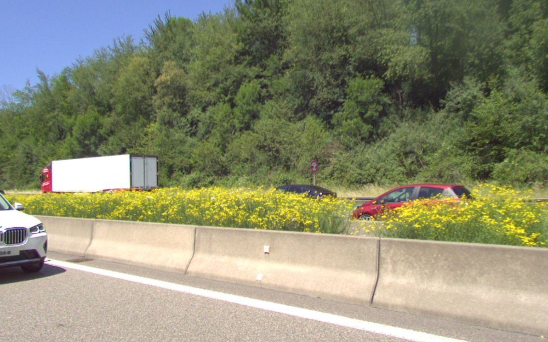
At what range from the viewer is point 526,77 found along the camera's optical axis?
3181 cm

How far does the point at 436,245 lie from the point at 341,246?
48.7 inches

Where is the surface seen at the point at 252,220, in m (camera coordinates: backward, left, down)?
(-7.53, 0.37, 0.79)

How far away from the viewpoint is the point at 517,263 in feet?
15.9

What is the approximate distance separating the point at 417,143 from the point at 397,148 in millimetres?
1735

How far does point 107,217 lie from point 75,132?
6634 cm

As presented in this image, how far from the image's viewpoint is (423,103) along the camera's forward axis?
150 feet

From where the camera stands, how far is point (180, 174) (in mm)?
50794

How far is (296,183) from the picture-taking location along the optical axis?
42.7m

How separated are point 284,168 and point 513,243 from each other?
1594 inches

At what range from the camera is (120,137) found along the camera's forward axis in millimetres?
65407

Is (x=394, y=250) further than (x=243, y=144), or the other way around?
(x=243, y=144)

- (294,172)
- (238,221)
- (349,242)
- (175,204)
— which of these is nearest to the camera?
(349,242)

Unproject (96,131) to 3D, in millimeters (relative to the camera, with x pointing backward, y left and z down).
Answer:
(-71092, 27925, -5977)

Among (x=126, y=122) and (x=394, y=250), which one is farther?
(x=126, y=122)

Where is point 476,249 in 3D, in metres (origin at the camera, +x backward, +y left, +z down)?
(-5.08, -2.20, 0.83)

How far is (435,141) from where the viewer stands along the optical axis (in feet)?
110

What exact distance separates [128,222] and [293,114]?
40568mm

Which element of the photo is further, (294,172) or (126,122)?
(126,122)

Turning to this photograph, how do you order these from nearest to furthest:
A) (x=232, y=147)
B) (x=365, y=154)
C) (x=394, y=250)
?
(x=394, y=250)
(x=365, y=154)
(x=232, y=147)

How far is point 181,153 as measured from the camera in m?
52.9

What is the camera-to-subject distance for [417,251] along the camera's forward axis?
5.48 metres

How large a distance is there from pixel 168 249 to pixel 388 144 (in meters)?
33.0
